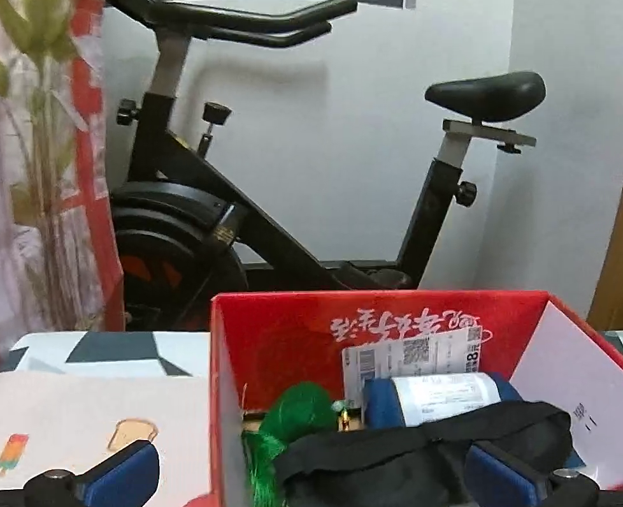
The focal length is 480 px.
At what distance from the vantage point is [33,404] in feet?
1.317

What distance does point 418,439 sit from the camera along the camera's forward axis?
314 millimetres

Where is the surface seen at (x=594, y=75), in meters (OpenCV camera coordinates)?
(0.550, -0.377, 0.780)

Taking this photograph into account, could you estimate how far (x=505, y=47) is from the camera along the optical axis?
1.116m

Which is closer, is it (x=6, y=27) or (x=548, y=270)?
(x=6, y=27)

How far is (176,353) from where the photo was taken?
51.1 centimetres

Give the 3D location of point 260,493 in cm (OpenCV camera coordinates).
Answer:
(-3.5, 16.0, 29.0)

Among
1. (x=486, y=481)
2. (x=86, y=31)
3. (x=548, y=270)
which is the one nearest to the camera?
(x=486, y=481)

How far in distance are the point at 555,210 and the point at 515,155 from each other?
241mm

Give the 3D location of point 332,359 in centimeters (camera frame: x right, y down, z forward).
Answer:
(1.7, 8.8, 39.0)

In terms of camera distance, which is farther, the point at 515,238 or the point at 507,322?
the point at 515,238

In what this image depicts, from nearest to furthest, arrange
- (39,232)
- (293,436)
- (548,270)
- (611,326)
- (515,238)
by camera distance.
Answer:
(293,436) → (39,232) → (611,326) → (548,270) → (515,238)

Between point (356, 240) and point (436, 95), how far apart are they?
0.485 metres

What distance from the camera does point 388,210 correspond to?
124.7cm

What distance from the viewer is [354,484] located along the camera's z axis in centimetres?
28.2

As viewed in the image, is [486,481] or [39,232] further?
[39,232]

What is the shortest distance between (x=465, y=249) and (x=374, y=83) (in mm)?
526

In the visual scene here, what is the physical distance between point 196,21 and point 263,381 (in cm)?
53.2

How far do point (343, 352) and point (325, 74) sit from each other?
2.978 feet

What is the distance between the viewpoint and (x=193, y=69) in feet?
3.610

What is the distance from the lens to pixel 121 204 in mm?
900

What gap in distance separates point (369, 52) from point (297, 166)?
34.6 centimetres

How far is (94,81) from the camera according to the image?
69.1 cm
